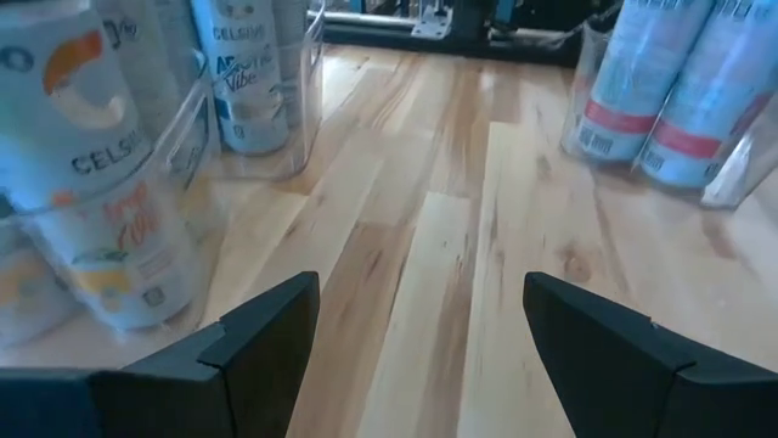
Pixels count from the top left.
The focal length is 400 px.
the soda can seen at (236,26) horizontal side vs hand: left
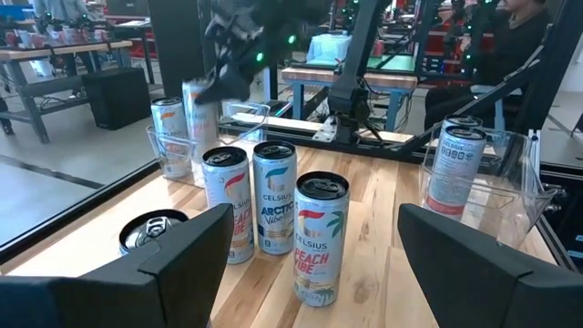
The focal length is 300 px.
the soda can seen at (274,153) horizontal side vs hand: left
